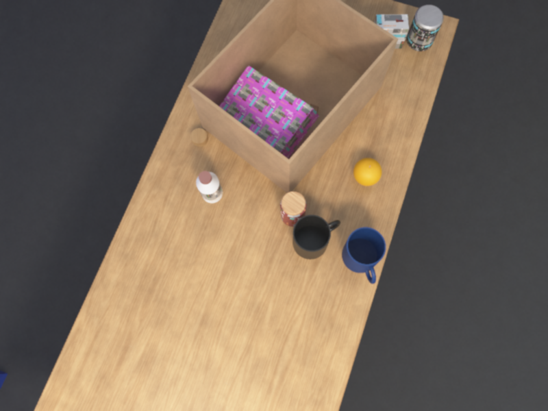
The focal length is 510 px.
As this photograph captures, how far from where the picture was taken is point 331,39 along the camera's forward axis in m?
1.367

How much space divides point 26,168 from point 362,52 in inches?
60.06

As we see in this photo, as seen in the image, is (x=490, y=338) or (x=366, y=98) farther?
(x=490, y=338)

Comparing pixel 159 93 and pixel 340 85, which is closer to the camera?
pixel 340 85

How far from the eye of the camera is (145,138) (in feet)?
7.096

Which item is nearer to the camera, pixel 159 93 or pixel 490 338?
pixel 490 338

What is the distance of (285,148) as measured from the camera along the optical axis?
48.88 inches

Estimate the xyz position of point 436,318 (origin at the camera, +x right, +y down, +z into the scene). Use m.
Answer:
(0.609, 0.426, 1.924)

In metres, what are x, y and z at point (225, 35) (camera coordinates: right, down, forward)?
(-0.139, -0.483, 1.457)

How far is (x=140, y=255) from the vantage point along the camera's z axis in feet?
4.213

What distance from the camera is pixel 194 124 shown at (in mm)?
1382

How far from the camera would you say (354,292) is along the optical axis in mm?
1245

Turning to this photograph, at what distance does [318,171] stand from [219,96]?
1.056 ft

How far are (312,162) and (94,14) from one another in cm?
159.4

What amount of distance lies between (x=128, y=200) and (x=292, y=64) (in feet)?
3.272

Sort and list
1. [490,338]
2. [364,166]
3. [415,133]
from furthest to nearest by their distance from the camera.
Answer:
[490,338], [415,133], [364,166]

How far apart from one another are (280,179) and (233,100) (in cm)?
23.8

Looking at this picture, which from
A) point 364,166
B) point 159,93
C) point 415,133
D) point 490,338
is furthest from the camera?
point 159,93

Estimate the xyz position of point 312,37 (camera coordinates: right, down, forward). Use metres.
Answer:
(0.106, -0.469, 1.428)

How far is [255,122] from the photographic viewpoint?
126.9 cm

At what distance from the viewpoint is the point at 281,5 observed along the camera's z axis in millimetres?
1273

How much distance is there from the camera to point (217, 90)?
4.225ft

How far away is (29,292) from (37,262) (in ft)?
0.382
